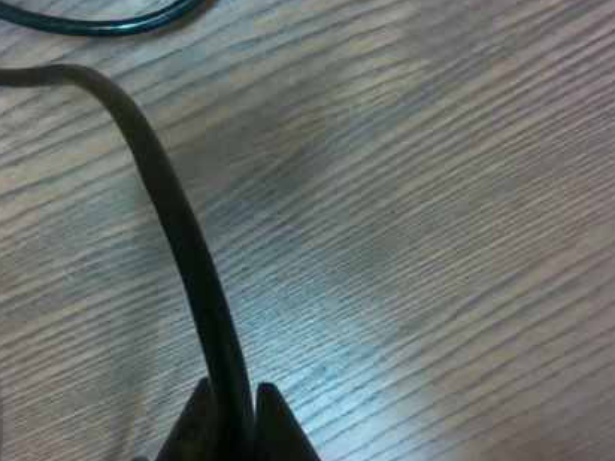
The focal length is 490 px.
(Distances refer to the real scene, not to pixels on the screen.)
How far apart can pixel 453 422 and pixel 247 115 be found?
0.561 feet

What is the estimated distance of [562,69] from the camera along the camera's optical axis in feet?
0.631

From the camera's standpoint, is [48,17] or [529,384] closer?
[48,17]

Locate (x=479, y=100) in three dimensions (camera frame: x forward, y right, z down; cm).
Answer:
(19.0, 6.4, -4.9)

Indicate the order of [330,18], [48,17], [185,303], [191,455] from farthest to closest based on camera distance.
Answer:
[185,303] → [330,18] → [48,17] → [191,455]

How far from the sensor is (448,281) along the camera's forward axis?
0.694 ft

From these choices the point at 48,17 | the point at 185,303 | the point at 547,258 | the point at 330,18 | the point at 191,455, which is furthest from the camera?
the point at 547,258

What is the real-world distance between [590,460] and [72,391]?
9.94 inches

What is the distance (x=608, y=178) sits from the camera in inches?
8.29

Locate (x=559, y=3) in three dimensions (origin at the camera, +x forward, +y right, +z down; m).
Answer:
(0.185, 0.090, -0.082)

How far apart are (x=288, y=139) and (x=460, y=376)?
0.440 feet

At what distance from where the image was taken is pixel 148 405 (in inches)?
7.98

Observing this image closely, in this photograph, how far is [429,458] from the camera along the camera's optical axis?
240 millimetres

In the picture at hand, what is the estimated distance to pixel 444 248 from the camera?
20.6 cm

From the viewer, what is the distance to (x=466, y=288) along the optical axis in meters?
0.214

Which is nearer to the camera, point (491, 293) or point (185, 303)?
point (185, 303)

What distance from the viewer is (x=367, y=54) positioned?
0.579 ft

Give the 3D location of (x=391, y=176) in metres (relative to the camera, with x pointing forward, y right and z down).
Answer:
(0.192, 0.032, -0.021)

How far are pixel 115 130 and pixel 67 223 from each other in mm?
40

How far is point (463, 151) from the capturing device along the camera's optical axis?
0.195 metres

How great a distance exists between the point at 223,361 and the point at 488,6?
0.535 ft

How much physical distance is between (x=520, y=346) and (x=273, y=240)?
0.408ft

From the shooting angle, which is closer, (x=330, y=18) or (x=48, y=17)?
(x=48, y=17)
